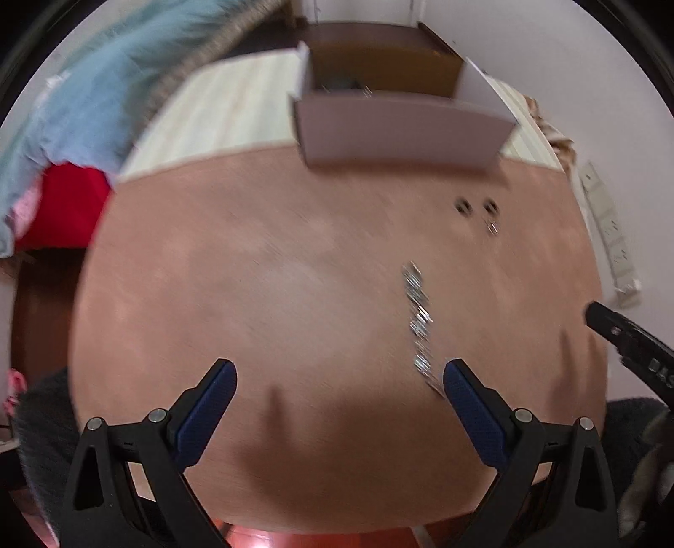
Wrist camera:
Quick one: the point at (383,311) nearer the lens than the point at (206,390)? Reply YES or NO. Answer: NO.
Give the depth of the point at (435,476) relative to the camera. Answer: 0.131 m.
Give me the depth of the point at (342,124). Answer: 0.162 m.
how far is the point at (342,124) from the point at (179,347) in real life Answer: 0.200 m.
What is the true 3D distance from the point at (552,201) to the point at (435,476)? Answer: 0.286 m.
Is the point at (179,347) at a shallower depth than the point at (552,201)? Reply YES or NO. Answer: YES.
How far does the point at (390,456) lie from the point of view of this shot? Answer: 0.138 m.
Can you measure the point at (383,311) to the point at (390,456)? Answer: 0.097 m.
